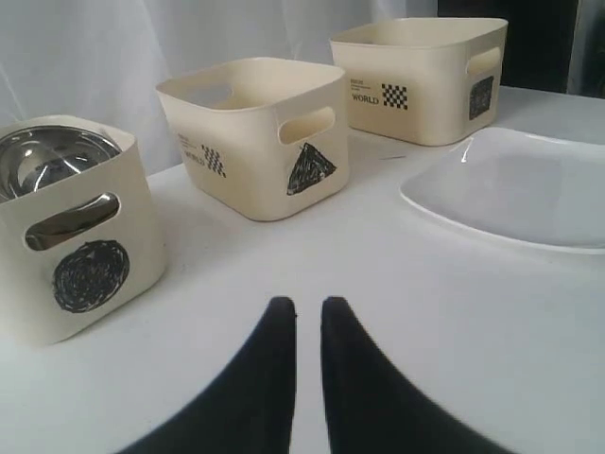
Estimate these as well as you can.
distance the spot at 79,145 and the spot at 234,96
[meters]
about 0.292 metres
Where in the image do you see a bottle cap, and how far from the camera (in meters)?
not in this picture
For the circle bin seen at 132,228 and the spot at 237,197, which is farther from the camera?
the spot at 237,197
